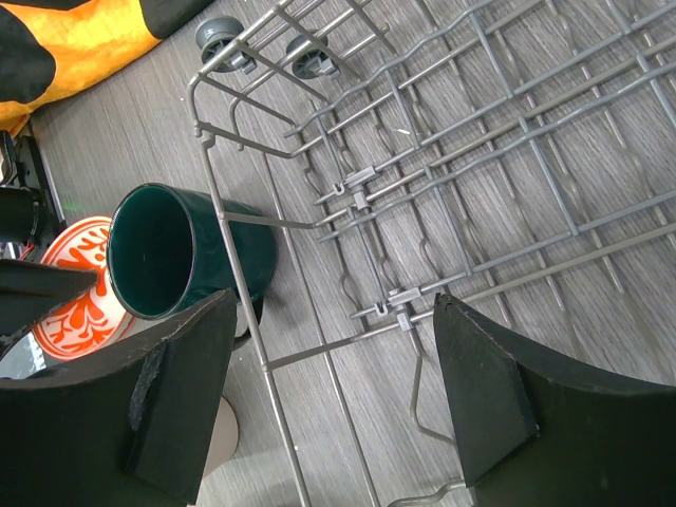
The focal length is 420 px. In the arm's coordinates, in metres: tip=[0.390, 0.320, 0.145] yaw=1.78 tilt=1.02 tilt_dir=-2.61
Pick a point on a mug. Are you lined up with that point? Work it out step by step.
Mug: at (167, 258)
Where the gripper would land if lowered straight down: (423, 294)
Gap right in the picture ≈ -0.193 m
Gap up in the picture ≈ 0.025 m
Picture right, in the arm's axes = (cos(yaw), sin(yaw)) = (cos(1.78), sin(1.78)) = (-0.208, 0.978)
Picture up, in the arm's axes = (-sin(yaw), cos(yaw)) = (-0.978, -0.208)
Move = gap right × picture right + gap up × picture up = -0.193 × (-0.208, 0.978) + 0.025 × (-0.978, -0.208) = (0.016, -0.194) m
Target = tip + move = (0.390, 0.320) + (0.016, -0.194) = (0.406, 0.126) m
Distance to move = √(0.016² + (-0.194)²) = 0.195 m
Lined up (within 0.02 m)? 0.195 ≥ 0.02, so no
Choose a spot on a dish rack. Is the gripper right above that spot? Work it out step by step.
Dish rack: at (524, 116)
Where the gripper would land if lowered straight down: (423, 294)
Gap right in the picture ≈ 0.060 m
Gap up in the picture ≈ 0.100 m
Picture right, in the arm's axes = (cos(yaw), sin(yaw)) = (cos(1.78), sin(1.78)) = (-0.208, 0.978)
Picture up, in the arm's axes = (-sin(yaw), cos(yaw)) = (-0.978, -0.208)
Move = gap right × picture right + gap up × picture up = 0.060 × (-0.208, 0.978) + 0.100 × (-0.978, -0.208) = (-0.110, 0.038) m
Target = tip + move = (0.390, 0.320) + (-0.110, 0.038) = (0.280, 0.358) m
Distance to move = √((-0.110)² + 0.038²) = 0.116 m
Lined up (within 0.02 m)? 0.116 ≥ 0.02, so no
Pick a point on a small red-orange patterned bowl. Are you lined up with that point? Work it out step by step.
Small red-orange patterned bowl: at (92, 321)
Where the gripper would land if lowered straight down: (423, 294)
Gap right in the picture ≈ -0.272 m
Gap up in the picture ≈ -0.027 m
Picture right, in the arm's axes = (cos(yaw), sin(yaw)) = (cos(1.78), sin(1.78)) = (-0.208, 0.978)
Picture up, in the arm's axes = (-sin(yaw), cos(yaw)) = (-0.978, -0.208)
Move = gap right × picture right + gap up × picture up = -0.272 × (-0.208, 0.978) + (-0.027) × (-0.978, -0.208) = (0.083, -0.260) m
Target = tip + move = (0.390, 0.320) + (0.083, -0.260) = (0.473, 0.060) m
Distance to move = √(0.083² + (-0.260)²) = 0.273 m
Lined up (within 0.02 m)? 0.273 ≥ 0.02, so no
